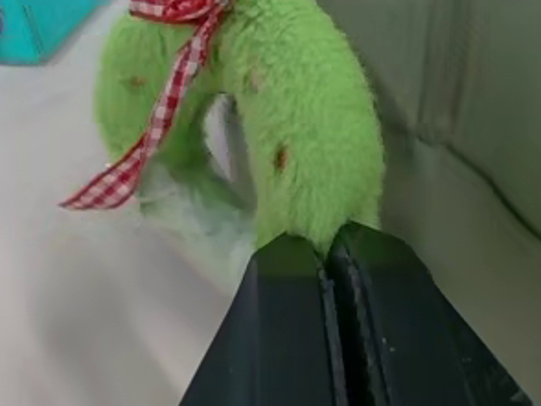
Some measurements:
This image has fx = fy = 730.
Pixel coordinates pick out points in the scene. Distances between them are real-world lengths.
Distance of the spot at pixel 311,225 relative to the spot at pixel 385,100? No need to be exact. About 29 millimetres apart.
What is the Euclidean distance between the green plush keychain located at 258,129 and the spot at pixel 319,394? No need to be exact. About 47 millimetres apart.
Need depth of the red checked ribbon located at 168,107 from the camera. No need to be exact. The red checked ribbon located at 168,107 sits about 115 millimetres away.
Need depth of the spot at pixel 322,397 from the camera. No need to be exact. It's roughly 64 millimetres from the lens.
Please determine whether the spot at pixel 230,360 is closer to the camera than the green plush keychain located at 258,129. yes
